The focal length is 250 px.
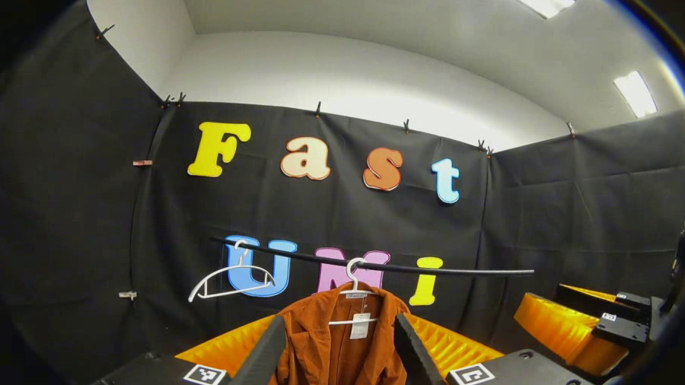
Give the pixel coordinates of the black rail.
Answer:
(386, 266)

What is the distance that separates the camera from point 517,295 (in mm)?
860

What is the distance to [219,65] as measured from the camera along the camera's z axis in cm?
155.7

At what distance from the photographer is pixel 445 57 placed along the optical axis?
69.70 inches

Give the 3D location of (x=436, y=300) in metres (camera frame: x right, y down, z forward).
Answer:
(0.514, 0.661, 1.131)

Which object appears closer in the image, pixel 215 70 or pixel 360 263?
pixel 360 263

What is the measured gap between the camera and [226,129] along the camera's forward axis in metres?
1.111

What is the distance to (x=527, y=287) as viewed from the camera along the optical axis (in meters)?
0.812

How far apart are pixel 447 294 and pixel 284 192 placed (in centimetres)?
106.1

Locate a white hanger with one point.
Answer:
(349, 270)

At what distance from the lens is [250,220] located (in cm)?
104.5

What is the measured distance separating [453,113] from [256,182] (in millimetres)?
1569

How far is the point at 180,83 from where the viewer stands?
148.1 centimetres

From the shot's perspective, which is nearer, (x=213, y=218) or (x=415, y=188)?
(x=213, y=218)

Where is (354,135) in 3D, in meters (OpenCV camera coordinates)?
(0.062, -0.340, 1.250)

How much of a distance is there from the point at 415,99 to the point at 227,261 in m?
1.758

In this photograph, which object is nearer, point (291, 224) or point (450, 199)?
point (291, 224)

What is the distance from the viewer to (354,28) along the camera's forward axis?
169.9 centimetres

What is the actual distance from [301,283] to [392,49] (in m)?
2.185
